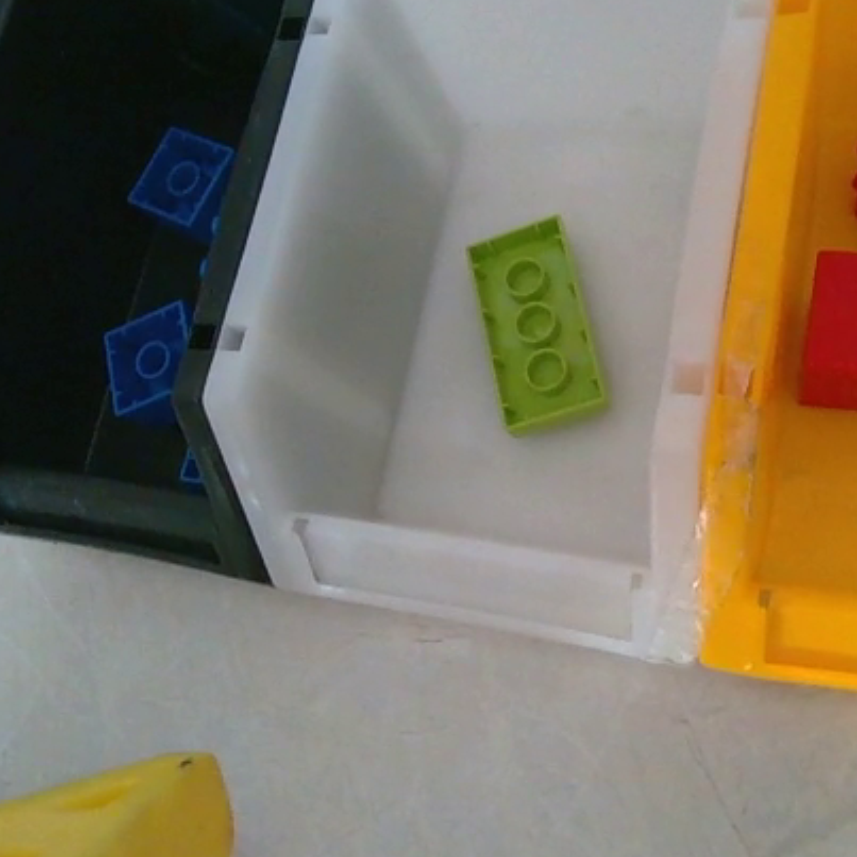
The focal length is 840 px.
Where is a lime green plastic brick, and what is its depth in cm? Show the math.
Pixel: (549, 381)
Endpoints: (488, 338), (585, 314)
Size in the image = sqrt((585 - 488)^2 + (338 - 314)^2) = 100 px
True size: about 3.1 cm
Distance from the camera = focal length * true size / size in the image = 840 * 3.1 / 100 = 26.0 cm
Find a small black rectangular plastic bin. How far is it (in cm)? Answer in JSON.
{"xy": [30, 254], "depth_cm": 27.3}
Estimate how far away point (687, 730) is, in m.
0.228
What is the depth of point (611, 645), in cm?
20.8
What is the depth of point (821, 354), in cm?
20.7
